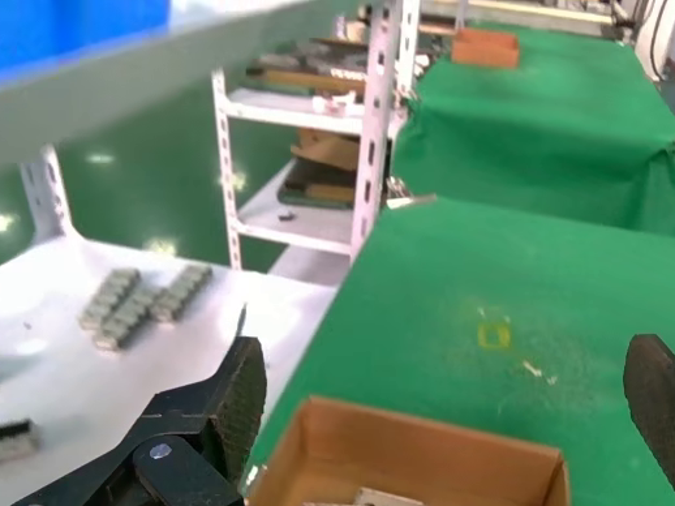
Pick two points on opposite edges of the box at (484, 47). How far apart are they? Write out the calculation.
Physical size ≈ 17.7 cm
Edges: (452, 44), (518, 51)
Size in the image = √((518 - 452)² + (51 - 44)²) = 66 px
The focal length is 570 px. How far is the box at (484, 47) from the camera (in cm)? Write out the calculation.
Distance = focal length × physical size / size in the image = 570 × 17.7 / 66 = 152.9 cm
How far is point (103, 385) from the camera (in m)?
0.606
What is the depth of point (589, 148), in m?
1.182
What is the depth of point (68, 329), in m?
0.672
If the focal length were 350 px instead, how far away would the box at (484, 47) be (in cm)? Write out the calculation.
Distance = focal length × physical size / size in the image = 350 × 17.7 / 66 = 93.9 cm
